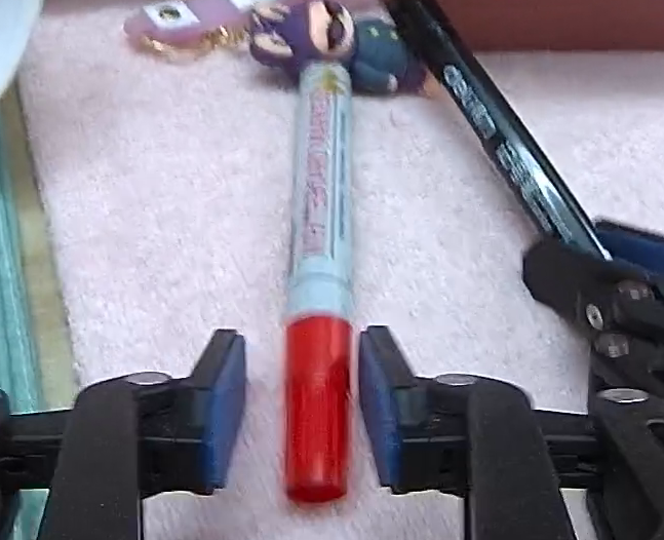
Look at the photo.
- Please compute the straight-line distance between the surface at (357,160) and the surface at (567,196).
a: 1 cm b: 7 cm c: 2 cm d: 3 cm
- b
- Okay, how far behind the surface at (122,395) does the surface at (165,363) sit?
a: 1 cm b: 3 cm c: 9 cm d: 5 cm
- c
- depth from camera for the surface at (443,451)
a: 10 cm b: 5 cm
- a
